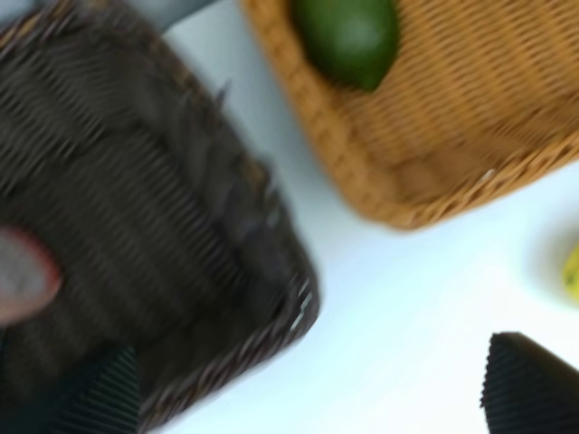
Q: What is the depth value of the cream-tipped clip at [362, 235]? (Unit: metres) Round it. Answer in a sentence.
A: I can't tell, because I don't see any cream-tipped clip.
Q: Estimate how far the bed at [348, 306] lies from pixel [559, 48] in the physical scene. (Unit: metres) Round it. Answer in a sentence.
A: I can't answer that: there isn't a bed in the photo.
Q: From where this photo was taken, how far away is the green fruit at [348, 31]? (Unit: metres) Round it. Tell me briefly.
A: Around 0.31 metres.
Q: What's the distance to pixel [57, 319] from the camera position? (Unit: metres) Round it. Answer in a sentence.
A: It's roughly 0.34 metres from the lens.
